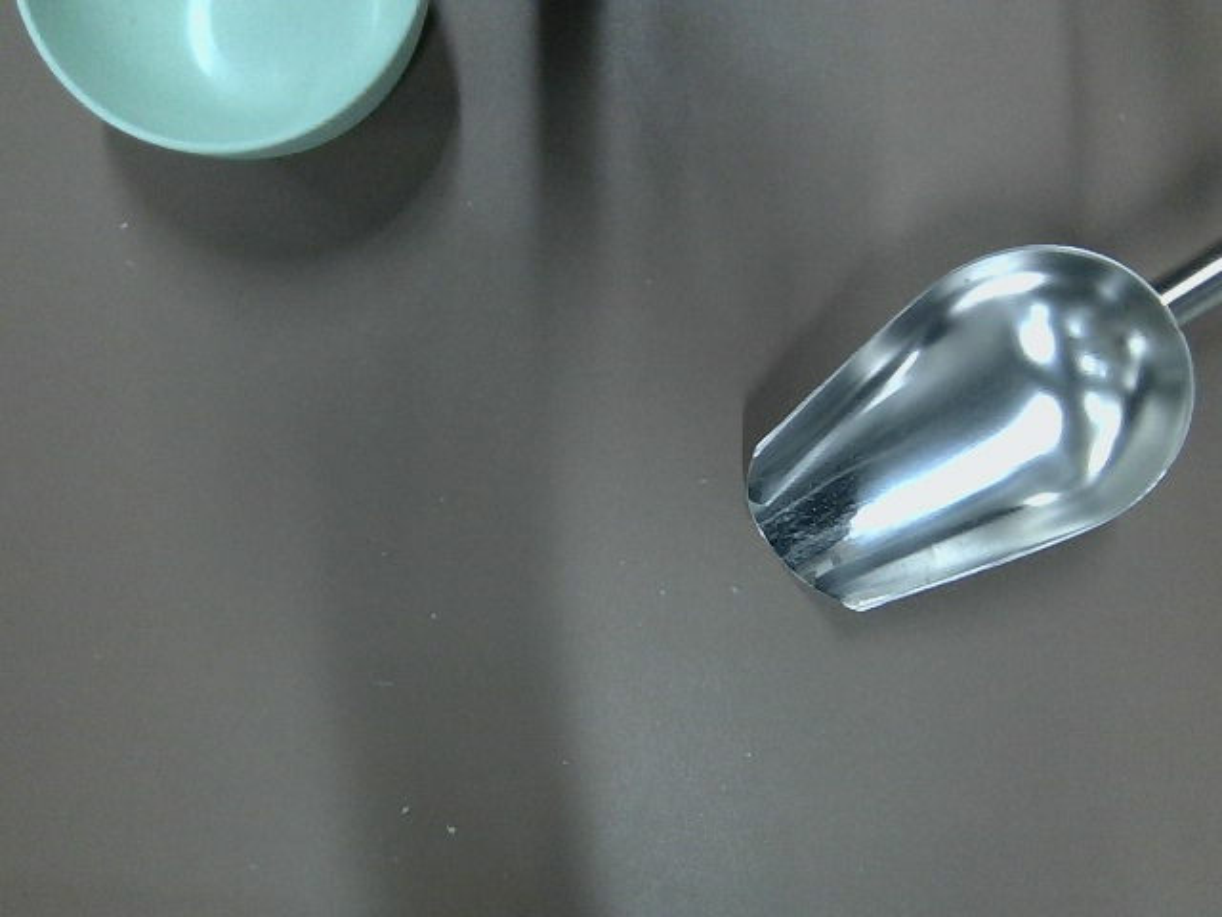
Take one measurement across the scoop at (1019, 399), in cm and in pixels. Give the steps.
Physical size ≈ 14.9 cm
Endpoints: (751, 507), (1180, 335)
Apparent size = √((1180 − 751)² + (507 − 335)²) = 462 px
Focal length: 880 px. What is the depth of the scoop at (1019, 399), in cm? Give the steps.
Distance = focal length × physical size ÷ apparent size = 880 × 14.9 ÷ 462 = 28.4 cm
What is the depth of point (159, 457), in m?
0.334
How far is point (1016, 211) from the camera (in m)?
0.325
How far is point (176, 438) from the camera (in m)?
0.334
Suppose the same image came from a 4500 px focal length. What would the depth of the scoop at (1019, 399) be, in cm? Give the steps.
Distance = focal length × physical size ÷ apparent size = 4500 × 14.9 ÷ 462 = 145.1 cm
